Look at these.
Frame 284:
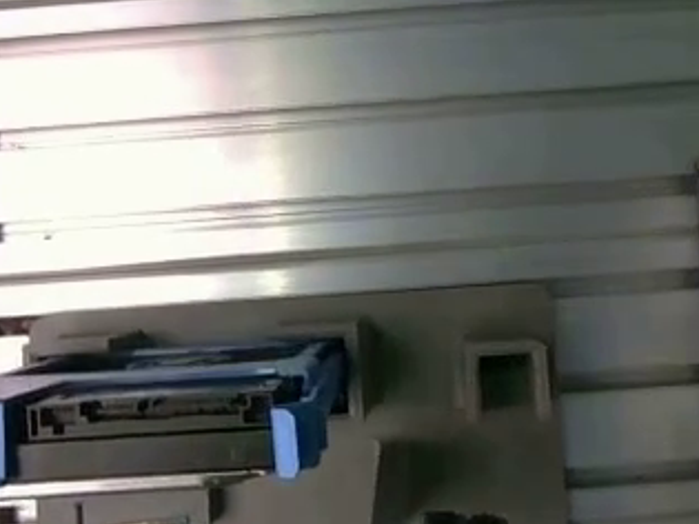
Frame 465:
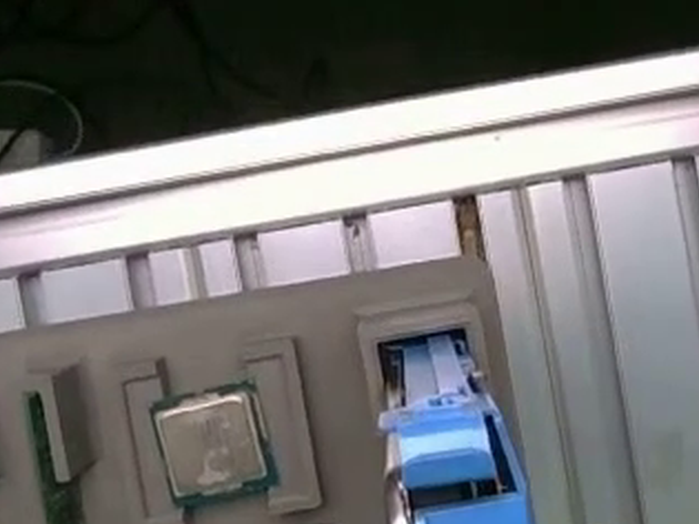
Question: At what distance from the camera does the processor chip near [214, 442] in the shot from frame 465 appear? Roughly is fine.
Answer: roughly 0.30 m

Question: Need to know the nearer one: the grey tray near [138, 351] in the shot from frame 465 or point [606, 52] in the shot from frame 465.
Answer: the grey tray near [138, 351] in the shot from frame 465

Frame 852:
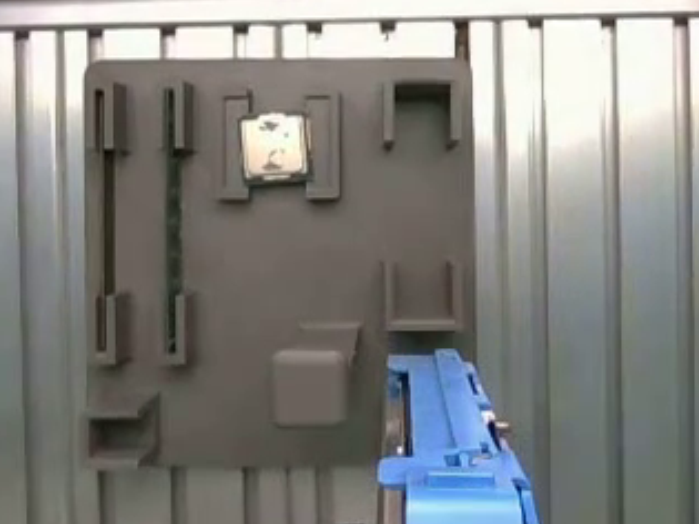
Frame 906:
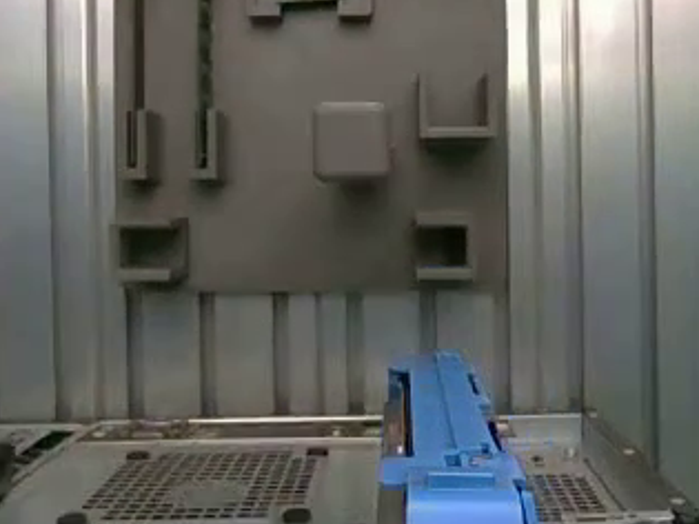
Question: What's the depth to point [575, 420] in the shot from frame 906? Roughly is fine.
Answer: roughly 0.46 m

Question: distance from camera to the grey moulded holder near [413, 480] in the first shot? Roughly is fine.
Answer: roughly 0.37 m

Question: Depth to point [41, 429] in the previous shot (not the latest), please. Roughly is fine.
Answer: roughly 0.49 m

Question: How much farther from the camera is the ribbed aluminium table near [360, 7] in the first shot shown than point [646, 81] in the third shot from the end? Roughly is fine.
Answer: 0.07 m

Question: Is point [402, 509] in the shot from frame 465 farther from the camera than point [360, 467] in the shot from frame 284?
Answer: no

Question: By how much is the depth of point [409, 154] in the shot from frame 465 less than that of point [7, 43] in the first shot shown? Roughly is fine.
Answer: 0.07 m

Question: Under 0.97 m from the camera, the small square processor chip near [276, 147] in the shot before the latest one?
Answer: yes

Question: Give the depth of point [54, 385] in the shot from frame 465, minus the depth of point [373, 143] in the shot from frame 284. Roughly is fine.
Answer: -0.07 m

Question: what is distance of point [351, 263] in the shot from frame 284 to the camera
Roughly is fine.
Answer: roughly 0.37 m

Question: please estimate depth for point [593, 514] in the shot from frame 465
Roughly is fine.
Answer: roughly 0.32 m

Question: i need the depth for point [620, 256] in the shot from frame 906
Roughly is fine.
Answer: roughly 0.46 m

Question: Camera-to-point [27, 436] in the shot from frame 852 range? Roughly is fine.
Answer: roughly 0.49 m

